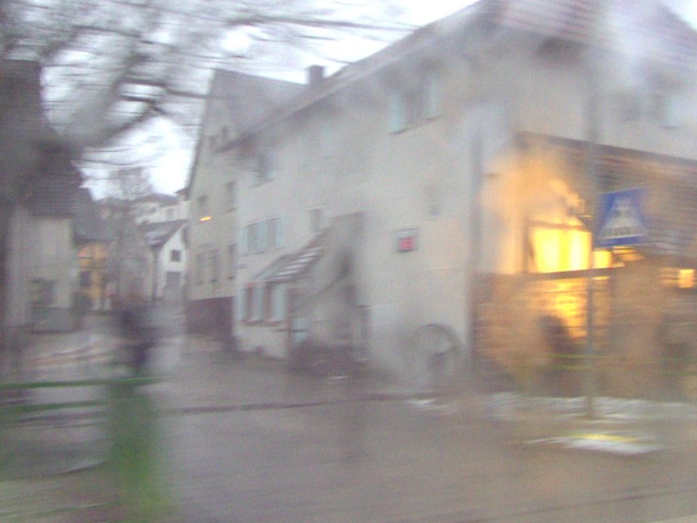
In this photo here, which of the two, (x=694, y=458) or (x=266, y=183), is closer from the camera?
(x=694, y=458)

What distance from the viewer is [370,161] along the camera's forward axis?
20.2 m

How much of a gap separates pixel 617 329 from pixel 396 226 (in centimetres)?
589

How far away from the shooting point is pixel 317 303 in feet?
72.3

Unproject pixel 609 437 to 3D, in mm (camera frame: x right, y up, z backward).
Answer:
(2843, -1887, -8775)

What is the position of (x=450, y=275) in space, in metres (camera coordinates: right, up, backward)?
(2.19, -0.32, -17.14)

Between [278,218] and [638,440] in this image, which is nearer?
[638,440]

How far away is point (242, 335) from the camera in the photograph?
26263 mm

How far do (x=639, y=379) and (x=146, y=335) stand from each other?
1058 cm

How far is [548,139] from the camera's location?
1746cm

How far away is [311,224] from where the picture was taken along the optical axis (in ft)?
79.2

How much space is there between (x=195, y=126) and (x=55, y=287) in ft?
92.8

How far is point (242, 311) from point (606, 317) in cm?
1424

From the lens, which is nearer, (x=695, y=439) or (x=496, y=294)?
(x=695, y=439)

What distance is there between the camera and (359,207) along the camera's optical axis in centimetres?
2045

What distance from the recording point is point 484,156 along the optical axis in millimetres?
16704

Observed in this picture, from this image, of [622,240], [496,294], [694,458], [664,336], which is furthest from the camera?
[496,294]

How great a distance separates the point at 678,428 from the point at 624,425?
60cm

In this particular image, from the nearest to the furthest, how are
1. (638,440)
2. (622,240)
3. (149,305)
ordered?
(149,305), (638,440), (622,240)

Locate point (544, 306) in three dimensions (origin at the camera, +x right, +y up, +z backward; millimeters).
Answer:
(4191, -971, -17203)

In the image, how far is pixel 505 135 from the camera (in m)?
17.0

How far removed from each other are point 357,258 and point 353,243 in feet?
1.44

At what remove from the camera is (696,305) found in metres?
15.4
